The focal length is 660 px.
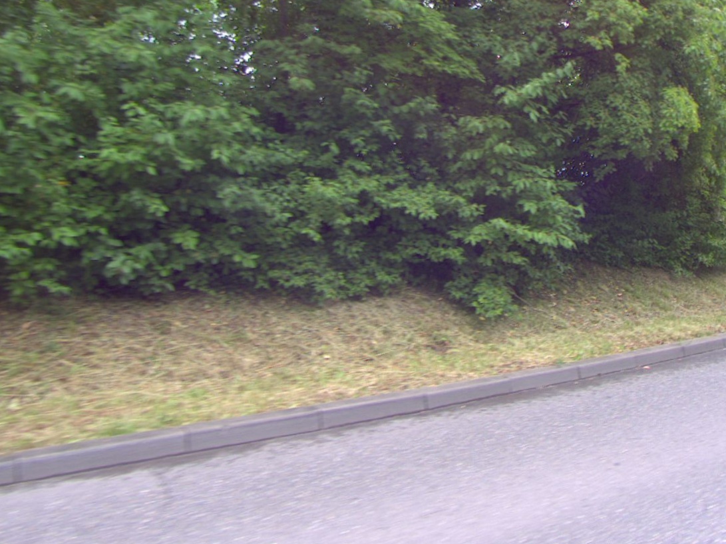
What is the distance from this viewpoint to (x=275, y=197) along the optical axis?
7.06m

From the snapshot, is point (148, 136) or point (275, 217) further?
point (275, 217)

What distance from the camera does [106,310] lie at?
6.46m

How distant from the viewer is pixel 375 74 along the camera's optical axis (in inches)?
339

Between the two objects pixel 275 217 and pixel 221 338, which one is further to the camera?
pixel 275 217

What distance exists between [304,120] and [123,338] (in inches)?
122

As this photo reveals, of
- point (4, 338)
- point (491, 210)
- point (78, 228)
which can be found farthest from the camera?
point (491, 210)

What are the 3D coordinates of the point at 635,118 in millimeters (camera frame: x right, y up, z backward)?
(3552, 1919, -8418)

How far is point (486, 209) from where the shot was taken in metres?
9.08

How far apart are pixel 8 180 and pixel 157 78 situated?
177 centimetres

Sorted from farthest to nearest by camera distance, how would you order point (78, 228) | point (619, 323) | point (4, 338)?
point (619, 323), point (78, 228), point (4, 338)

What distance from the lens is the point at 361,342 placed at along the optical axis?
7082 mm

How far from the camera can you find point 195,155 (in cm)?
666

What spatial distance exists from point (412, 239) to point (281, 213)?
7.38 feet

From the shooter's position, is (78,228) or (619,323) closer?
(78,228)

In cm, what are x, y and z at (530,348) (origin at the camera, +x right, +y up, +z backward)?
(178, -77, -704)

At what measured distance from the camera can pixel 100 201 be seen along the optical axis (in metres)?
6.34

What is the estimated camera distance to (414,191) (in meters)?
7.99

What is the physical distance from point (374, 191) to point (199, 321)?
8.19 feet

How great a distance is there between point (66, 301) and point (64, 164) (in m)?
1.27

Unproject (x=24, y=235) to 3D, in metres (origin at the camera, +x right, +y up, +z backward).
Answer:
(-2.98, 0.32, -5.78)

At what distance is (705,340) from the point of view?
27.0 ft

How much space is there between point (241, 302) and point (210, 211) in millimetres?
1213
